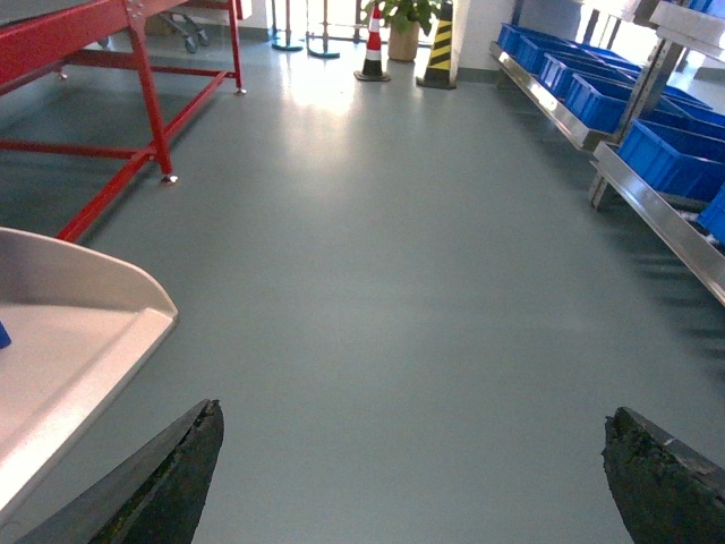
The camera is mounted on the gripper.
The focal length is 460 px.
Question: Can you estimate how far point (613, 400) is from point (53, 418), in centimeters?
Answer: 150.0cm.

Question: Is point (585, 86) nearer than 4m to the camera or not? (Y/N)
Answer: Y.

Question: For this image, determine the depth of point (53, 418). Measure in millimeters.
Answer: 267mm.

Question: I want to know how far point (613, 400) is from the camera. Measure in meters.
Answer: 1.400m.

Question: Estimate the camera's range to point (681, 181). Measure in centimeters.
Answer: 175.8cm.

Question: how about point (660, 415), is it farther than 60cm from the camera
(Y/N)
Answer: Y.

